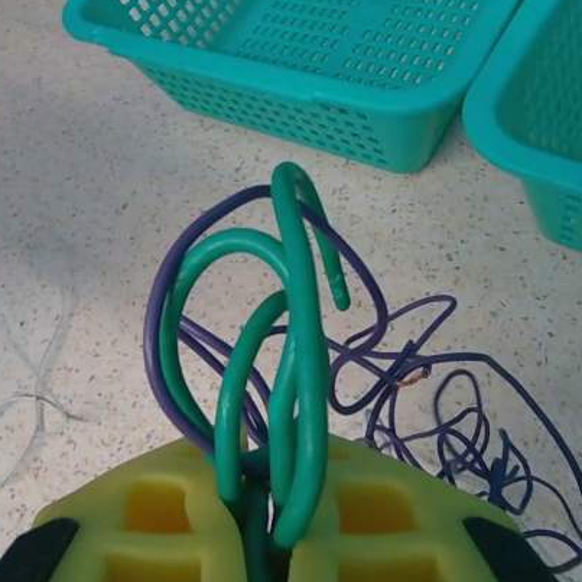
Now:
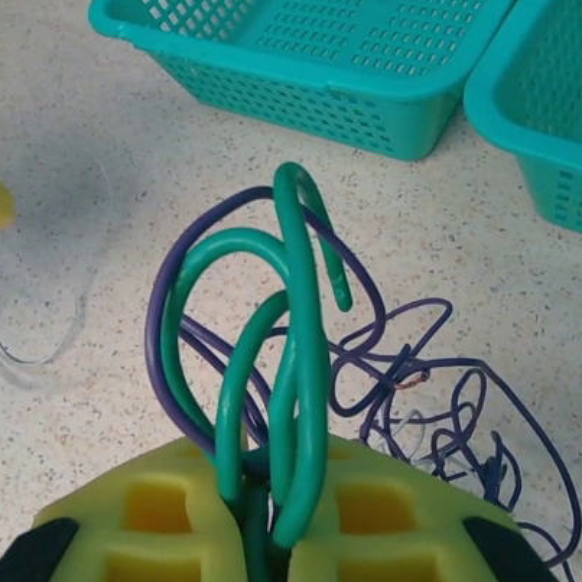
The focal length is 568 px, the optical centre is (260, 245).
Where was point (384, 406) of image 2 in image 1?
moved
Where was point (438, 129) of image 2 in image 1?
[434, 140]
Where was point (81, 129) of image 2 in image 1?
[60, 135]
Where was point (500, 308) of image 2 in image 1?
[500, 334]
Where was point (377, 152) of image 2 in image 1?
[370, 163]
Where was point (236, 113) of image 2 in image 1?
[221, 120]
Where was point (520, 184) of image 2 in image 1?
[522, 199]
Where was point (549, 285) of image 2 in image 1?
[553, 309]
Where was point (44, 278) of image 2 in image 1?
[18, 295]
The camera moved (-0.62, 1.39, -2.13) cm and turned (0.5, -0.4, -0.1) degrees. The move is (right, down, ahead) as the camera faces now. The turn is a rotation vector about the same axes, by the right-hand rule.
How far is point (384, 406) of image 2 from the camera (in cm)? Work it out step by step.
In image 1: it moved, so can't triangulate
Depth by eye ~ 29.5 cm
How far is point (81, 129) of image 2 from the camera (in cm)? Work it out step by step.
In image 1: (60, 135)
Lens distortion: small
With the camera's turn undone = (60, 135) rotated by (-0.5, 0.4, 0.1) degrees = (65, 140)
Shift in x = 65 - 81 = -16 px
Pixels from centre = 65 - 260 = -195 px
Depth = (focal length * move right - pixels from centre * move ahead) / shift = (568 * (-0.62) - (-195) * (-2.13)) / (-16) = (-352.16 - 415.35) / (-16) = -767.51 / (-16) = 48.0 cm
